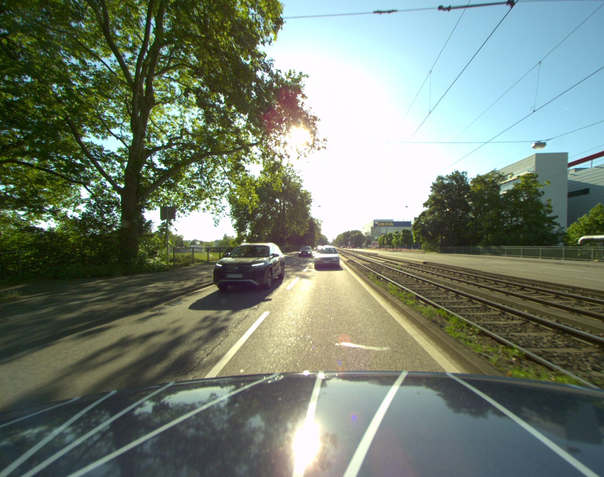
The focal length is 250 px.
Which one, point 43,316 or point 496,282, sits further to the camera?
point 496,282

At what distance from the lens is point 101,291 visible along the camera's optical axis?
28.4 feet

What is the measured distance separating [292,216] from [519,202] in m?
34.3

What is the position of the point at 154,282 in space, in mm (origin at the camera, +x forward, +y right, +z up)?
(10760, -6031, -1826)

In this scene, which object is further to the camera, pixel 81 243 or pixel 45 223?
pixel 45 223

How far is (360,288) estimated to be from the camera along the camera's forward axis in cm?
955

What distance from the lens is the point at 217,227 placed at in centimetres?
2094

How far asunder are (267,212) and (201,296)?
3858 cm

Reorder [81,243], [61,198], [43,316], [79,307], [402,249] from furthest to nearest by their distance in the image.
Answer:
[402,249]
[61,198]
[81,243]
[79,307]
[43,316]

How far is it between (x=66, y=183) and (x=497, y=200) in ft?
158

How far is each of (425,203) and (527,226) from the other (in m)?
20.8

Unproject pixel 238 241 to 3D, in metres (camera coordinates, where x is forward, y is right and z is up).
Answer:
(57.77, -14.12, -0.82)

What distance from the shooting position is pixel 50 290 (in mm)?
8937

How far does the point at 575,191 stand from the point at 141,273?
98.7 meters

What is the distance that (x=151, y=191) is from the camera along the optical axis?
1395 cm

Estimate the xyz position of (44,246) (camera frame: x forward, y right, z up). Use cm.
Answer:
(1369, -1292, -42)

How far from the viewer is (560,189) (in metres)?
56.1

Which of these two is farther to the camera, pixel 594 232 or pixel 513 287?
pixel 594 232

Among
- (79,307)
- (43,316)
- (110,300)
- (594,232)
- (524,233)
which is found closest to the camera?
(43,316)

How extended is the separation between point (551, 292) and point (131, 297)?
46.1 feet

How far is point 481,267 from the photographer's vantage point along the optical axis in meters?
17.6

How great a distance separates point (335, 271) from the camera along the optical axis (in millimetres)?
16250

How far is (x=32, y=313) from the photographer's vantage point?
6122 mm
